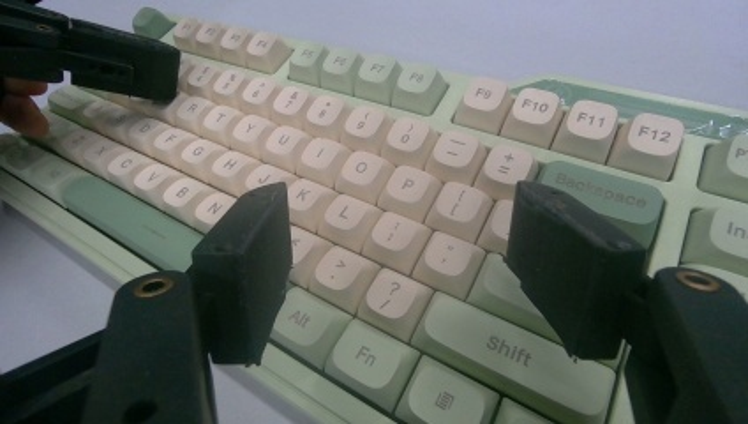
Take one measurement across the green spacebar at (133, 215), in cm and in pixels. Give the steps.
Actual span ≈ 1.7 cm
Opposite edges: (120, 240), (141, 202)
Span in pixels = √((141 - 120)² + (240 - 202)²) = 43 px
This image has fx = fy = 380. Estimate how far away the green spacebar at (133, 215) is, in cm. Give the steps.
Distance from the camera = focal length × actual span / span in pixels = 380 × 1.7 / 43 = 15.0 cm
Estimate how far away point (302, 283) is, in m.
0.125
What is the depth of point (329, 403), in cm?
10.7
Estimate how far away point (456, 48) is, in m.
0.226
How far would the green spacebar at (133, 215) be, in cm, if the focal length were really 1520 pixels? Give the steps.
Distance from the camera = focal length × actual span / span in pixels = 1520 × 1.7 / 43 = 60.1 cm
